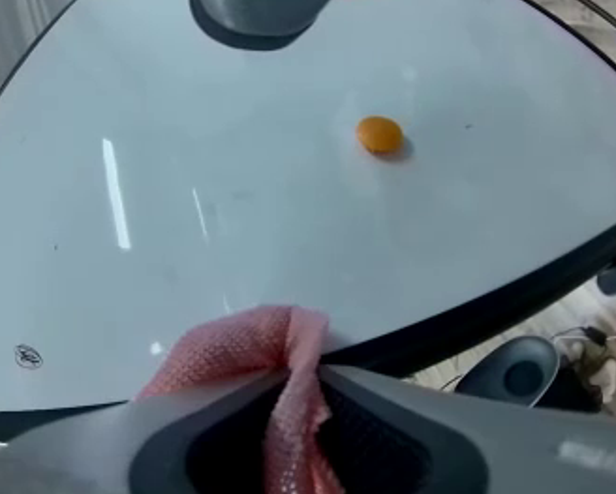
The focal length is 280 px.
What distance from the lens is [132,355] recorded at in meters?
0.118

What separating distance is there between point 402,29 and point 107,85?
30.9 cm

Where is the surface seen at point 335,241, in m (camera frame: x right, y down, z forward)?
(0.014, -0.003, 0.140)

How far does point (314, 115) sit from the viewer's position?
0.590 feet

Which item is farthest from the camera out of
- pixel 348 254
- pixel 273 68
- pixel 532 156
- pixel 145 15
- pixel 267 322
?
pixel 145 15

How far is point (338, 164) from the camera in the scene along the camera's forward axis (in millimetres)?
161

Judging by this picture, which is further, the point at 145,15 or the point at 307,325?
the point at 145,15

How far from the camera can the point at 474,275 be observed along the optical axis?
5.09 inches

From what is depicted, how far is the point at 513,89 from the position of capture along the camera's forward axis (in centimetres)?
19.6

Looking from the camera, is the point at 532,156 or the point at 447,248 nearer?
the point at 447,248

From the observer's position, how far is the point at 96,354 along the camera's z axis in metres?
0.118

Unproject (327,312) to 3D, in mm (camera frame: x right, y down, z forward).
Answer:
(9, 29, 125)

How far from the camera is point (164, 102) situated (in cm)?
19.7

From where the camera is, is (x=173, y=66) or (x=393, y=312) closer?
(x=393, y=312)

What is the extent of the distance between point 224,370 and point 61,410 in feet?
0.325

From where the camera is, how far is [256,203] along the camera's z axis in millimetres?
151

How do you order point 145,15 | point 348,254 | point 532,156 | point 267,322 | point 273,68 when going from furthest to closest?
point 145,15 → point 273,68 → point 532,156 → point 348,254 → point 267,322

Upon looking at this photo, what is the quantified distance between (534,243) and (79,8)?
0.861 meters

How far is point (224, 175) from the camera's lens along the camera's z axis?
160 millimetres

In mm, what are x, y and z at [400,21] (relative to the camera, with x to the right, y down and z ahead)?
(104, -240, 245)

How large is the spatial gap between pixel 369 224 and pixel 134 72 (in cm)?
27.6

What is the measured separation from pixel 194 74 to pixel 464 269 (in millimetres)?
255

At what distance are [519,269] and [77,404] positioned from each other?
23.1cm
